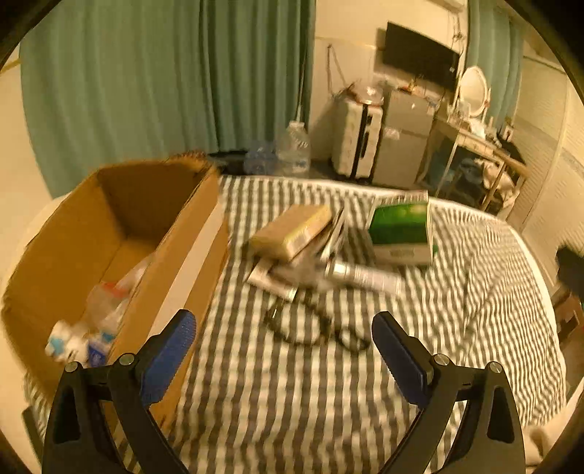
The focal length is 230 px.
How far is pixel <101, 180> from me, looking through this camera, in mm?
256 mm
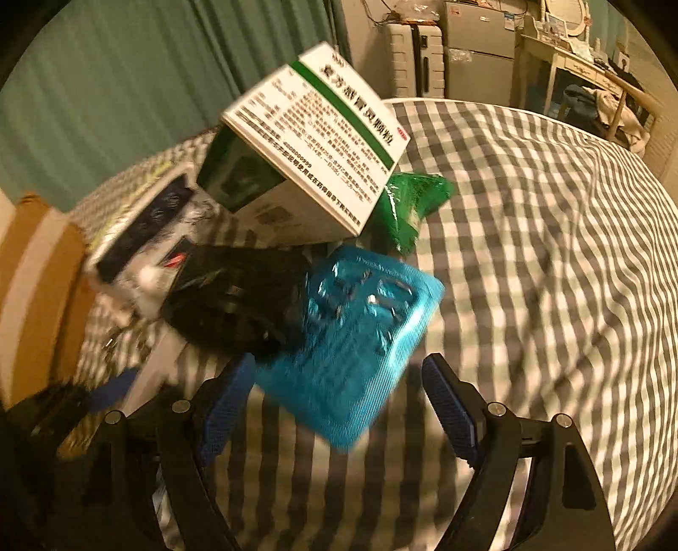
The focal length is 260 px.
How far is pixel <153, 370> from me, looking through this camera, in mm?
148 mm
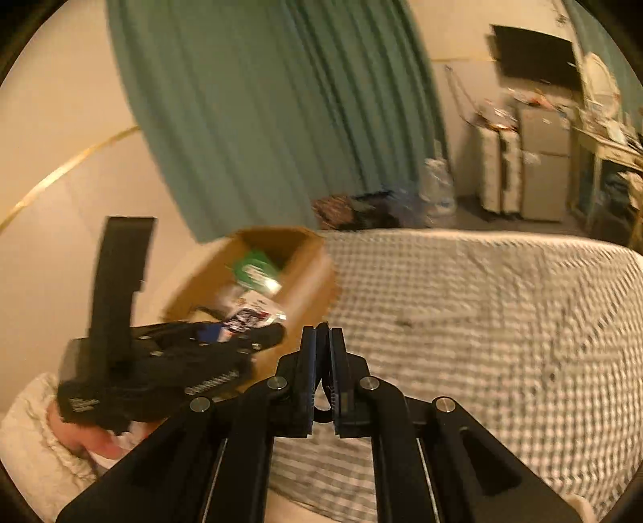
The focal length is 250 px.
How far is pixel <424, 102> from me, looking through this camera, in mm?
1481 mm
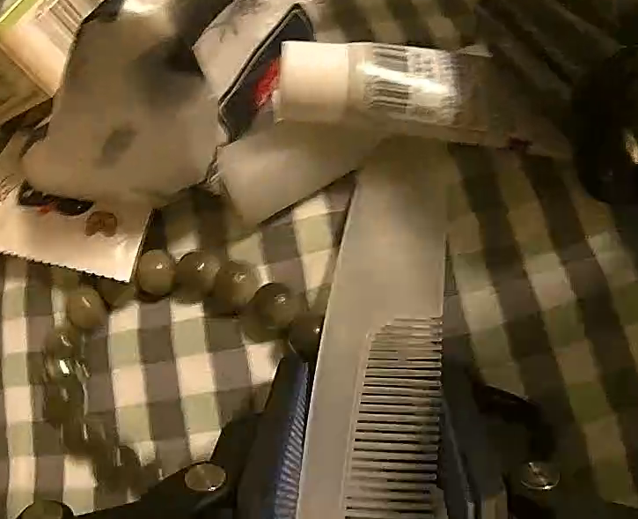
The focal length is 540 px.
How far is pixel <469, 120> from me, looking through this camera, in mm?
128 mm
